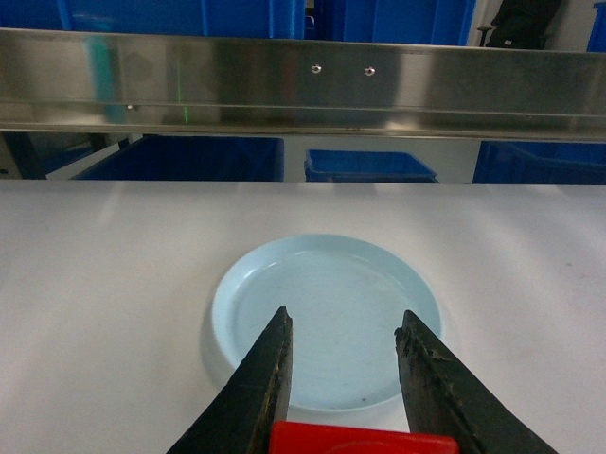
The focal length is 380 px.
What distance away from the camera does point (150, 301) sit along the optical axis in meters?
0.331

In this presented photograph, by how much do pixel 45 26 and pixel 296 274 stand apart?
0.339 m

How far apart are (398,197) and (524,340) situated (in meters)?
0.239

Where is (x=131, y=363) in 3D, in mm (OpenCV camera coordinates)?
(-134, 97, 280)

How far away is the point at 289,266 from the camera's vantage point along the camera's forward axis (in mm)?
365

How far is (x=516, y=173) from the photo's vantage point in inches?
32.52

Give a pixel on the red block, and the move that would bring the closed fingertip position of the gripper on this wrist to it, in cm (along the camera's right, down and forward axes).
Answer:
(365, 440), offset (0.0, 1.1, -3.9)

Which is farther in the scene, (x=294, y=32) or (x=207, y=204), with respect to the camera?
(x=207, y=204)

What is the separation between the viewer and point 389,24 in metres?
0.779

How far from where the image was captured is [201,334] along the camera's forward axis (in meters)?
0.302

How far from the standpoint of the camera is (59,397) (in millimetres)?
257

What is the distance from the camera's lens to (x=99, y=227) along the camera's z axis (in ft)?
1.381

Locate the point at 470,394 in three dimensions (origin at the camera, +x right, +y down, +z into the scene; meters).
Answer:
(0.029, 0.029, 0.068)

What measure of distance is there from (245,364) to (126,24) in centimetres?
40.3

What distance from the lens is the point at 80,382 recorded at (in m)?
0.267

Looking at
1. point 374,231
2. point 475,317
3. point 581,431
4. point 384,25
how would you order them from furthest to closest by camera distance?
point 384,25 > point 374,231 > point 475,317 > point 581,431

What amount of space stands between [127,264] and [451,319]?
0.310m

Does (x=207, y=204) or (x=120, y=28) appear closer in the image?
(x=120, y=28)

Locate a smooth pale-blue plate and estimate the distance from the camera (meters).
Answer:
[327, 323], 0.312 meters
